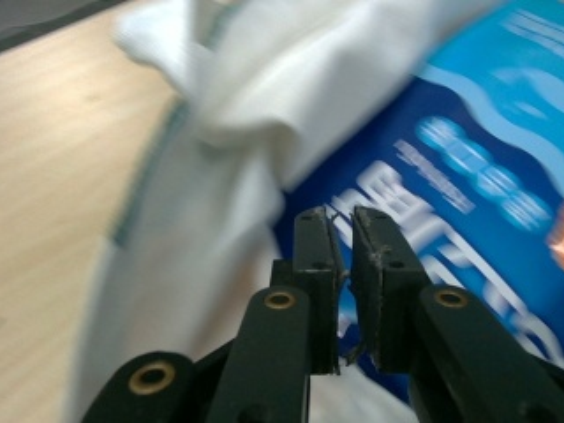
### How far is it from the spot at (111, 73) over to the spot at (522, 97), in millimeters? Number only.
278

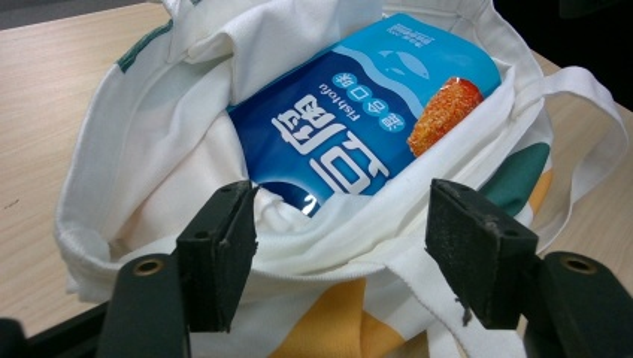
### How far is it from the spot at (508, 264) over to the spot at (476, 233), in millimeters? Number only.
9

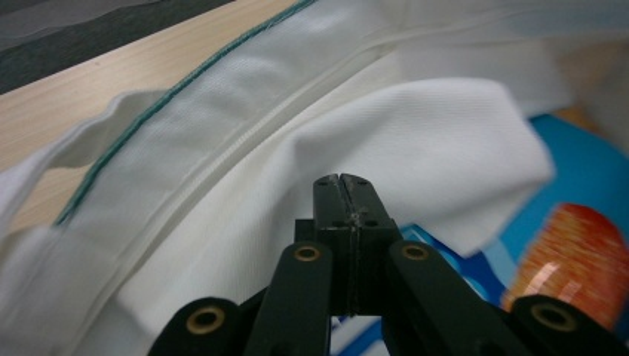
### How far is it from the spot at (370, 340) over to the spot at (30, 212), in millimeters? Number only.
238

